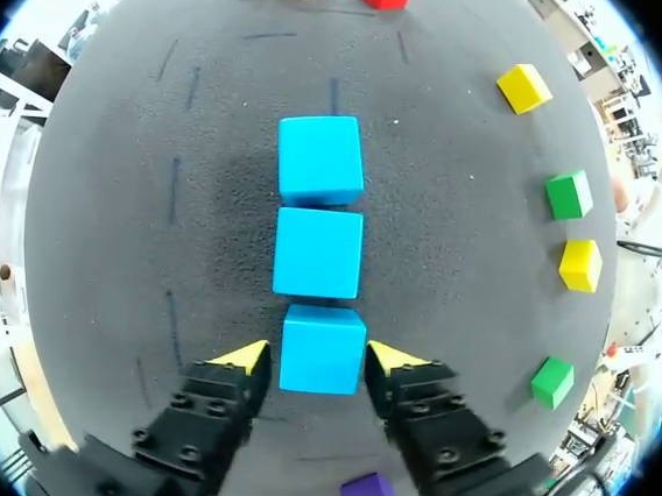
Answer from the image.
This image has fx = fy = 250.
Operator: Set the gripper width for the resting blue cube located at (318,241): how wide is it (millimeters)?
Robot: 29 millimeters
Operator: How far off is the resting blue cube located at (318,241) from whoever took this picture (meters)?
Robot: 0.08 meters
